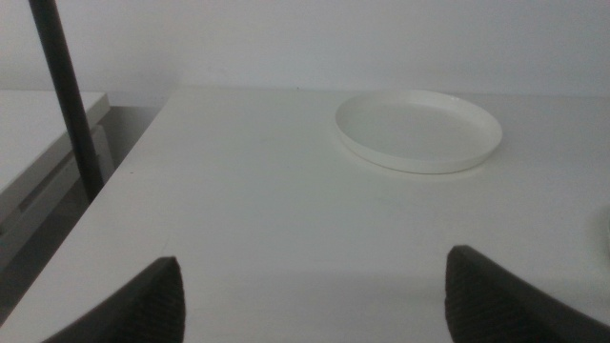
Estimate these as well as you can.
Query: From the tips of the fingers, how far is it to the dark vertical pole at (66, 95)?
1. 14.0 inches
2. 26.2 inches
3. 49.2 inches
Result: 1
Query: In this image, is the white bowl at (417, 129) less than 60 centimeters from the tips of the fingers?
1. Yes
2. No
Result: 1
